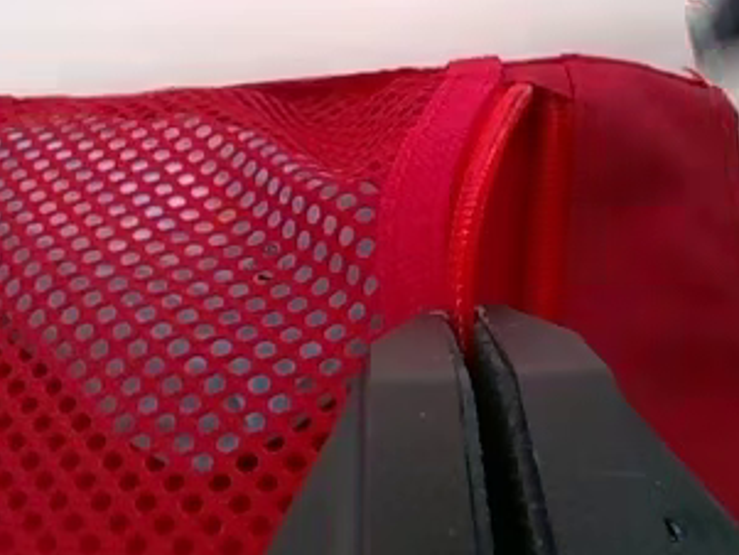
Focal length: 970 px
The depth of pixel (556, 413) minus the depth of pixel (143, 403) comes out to -6 cm.
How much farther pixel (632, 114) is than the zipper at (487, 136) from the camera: 2 cm.
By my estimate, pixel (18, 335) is 14 cm from the camera.
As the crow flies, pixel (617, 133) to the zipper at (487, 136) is 3 cm.
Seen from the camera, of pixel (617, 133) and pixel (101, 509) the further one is pixel (617, 133).
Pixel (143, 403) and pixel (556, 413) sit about 7 cm from each other.
